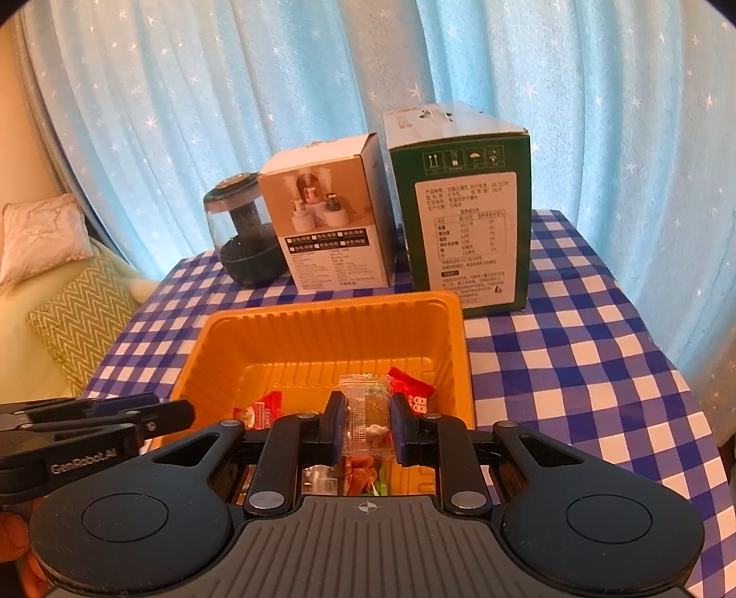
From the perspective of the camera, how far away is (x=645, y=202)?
1.524ft

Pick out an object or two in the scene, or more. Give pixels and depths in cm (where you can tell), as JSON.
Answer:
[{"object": "clear packet", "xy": [368, 410]}, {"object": "green box", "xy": [465, 221], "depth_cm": 30.4}]

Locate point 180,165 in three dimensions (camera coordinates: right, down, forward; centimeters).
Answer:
(-52.0, -42.5, 78.4)

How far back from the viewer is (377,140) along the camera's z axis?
15.85 inches

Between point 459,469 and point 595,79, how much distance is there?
2.248ft

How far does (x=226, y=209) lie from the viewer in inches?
17.83

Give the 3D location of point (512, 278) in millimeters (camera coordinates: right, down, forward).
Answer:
(154, -43, 342)

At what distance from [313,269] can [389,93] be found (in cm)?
30.6

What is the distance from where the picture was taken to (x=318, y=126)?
63.9 cm

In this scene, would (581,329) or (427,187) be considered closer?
(427,187)

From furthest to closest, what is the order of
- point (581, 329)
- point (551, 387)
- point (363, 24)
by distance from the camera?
point (363, 24) > point (581, 329) > point (551, 387)

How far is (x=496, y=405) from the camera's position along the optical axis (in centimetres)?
29.4

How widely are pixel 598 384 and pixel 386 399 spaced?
0.858 ft

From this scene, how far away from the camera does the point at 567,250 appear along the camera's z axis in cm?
44.1

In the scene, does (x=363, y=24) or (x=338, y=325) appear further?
(x=363, y=24)

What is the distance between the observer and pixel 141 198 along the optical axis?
95.1 cm

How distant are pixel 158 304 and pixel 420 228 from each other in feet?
1.71

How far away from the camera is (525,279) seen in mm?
343
